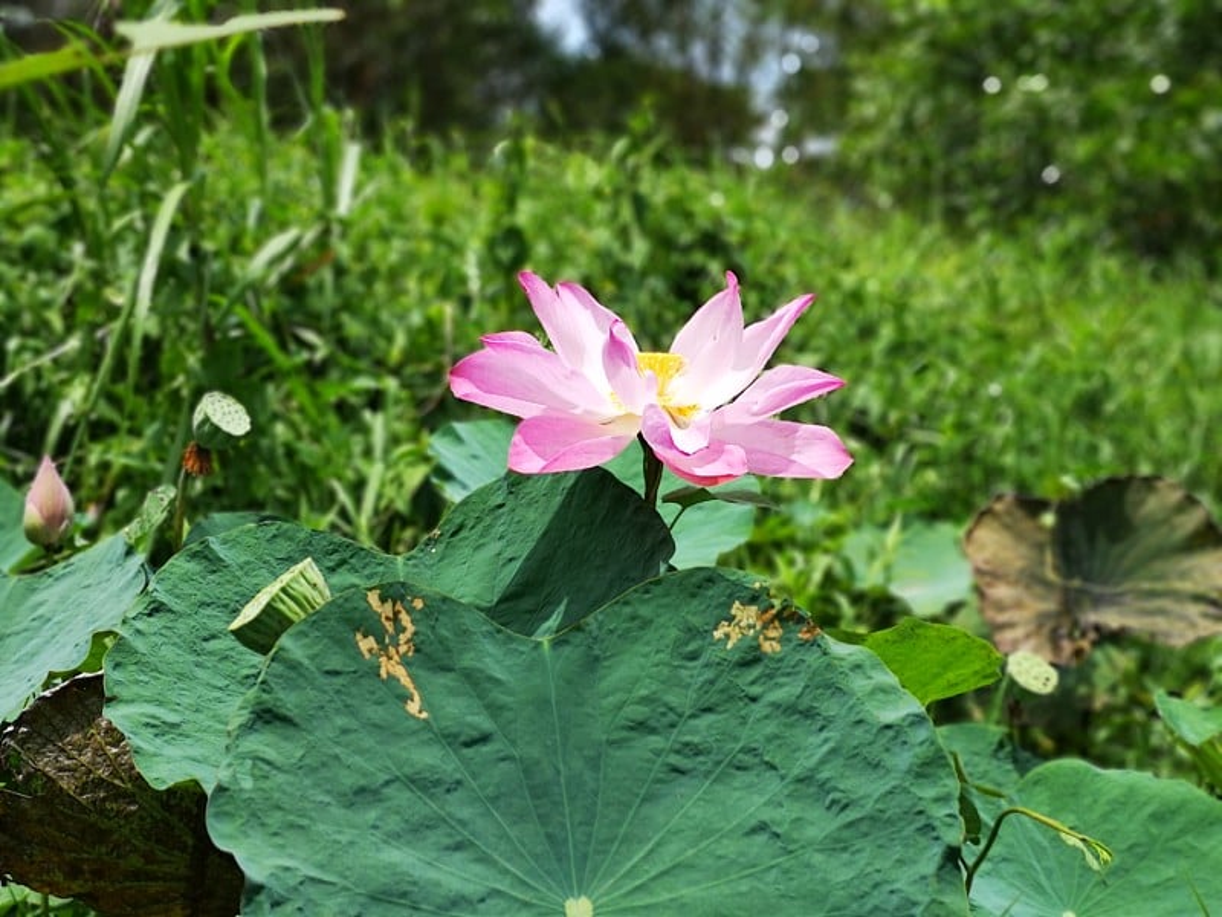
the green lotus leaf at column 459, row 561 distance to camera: 1076 millimeters
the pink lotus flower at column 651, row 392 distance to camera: 1010 millimeters
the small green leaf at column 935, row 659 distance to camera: 1054 millimeters
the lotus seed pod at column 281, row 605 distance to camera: 956 millimeters
